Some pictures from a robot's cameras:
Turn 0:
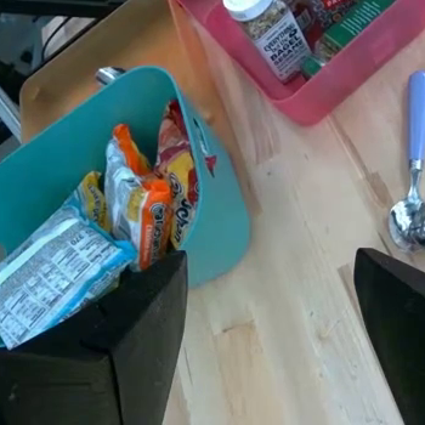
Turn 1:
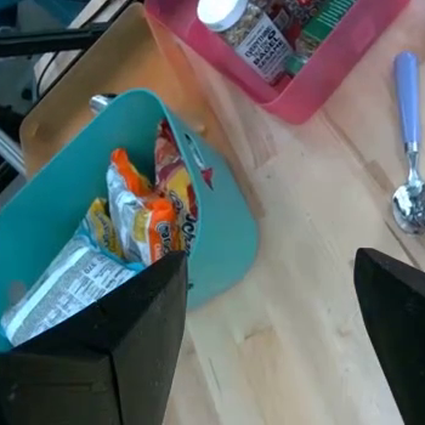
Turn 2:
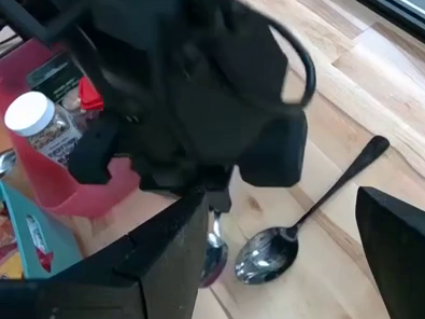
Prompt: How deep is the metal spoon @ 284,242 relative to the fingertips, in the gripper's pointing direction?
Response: Approximately 18.7 centimetres

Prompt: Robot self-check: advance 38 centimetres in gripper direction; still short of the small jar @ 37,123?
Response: No

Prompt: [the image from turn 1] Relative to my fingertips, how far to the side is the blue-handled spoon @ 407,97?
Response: Right by 12.8 centimetres

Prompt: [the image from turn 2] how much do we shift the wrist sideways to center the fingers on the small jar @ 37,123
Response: Left by 22.2 centimetres

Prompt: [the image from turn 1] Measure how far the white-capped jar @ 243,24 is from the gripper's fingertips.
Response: Approximately 28.8 centimetres

